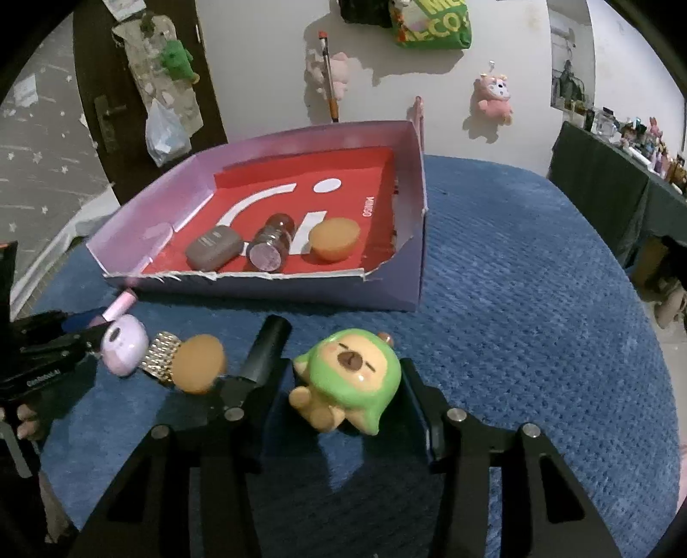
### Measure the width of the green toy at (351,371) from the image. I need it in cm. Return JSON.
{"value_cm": 4.0}

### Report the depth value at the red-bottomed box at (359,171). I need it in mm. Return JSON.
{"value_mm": 288}

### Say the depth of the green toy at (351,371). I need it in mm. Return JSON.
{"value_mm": 95}

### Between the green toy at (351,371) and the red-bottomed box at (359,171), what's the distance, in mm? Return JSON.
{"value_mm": 263}

